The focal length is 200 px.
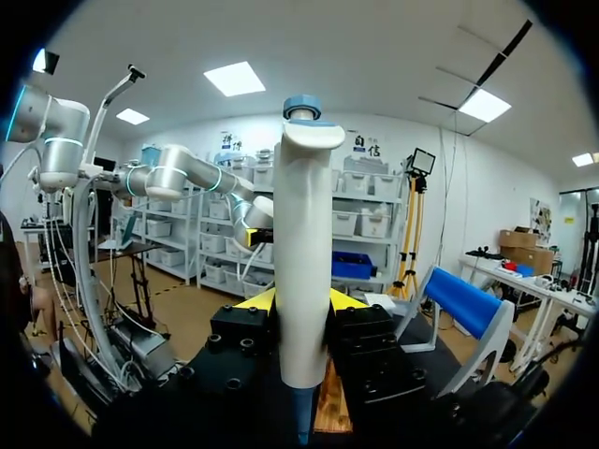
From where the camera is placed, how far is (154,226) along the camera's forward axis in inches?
95.43

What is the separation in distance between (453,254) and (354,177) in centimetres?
189.3

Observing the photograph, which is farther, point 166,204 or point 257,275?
point 166,204

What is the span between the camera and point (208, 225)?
276.3 cm

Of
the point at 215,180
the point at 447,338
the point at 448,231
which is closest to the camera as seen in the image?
the point at 215,180

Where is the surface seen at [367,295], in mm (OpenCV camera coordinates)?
(258, 308, 728)

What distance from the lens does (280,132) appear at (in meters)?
2.62

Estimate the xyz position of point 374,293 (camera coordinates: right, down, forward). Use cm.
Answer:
(90.4, 94.3, 226.7)

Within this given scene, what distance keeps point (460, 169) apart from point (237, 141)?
3424 millimetres

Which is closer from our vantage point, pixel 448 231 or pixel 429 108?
pixel 429 108

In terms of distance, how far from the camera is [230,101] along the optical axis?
2339 millimetres

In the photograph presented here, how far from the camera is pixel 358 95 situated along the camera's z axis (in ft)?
6.60

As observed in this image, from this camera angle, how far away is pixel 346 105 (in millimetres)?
2283

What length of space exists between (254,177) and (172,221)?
77.07 inches

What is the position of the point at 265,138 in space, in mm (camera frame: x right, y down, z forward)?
(-555, -1161, 2664)

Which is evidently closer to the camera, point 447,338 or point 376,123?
point 447,338

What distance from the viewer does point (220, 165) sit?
9.033 feet

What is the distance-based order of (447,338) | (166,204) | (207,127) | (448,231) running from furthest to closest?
(207,127) > (166,204) > (448,231) > (447,338)

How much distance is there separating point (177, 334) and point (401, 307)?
1.72 m

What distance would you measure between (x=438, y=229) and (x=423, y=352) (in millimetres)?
2363

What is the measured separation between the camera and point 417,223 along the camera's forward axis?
75.58 inches

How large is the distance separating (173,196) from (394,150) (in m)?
2.59

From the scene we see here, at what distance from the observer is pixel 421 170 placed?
160.0 cm
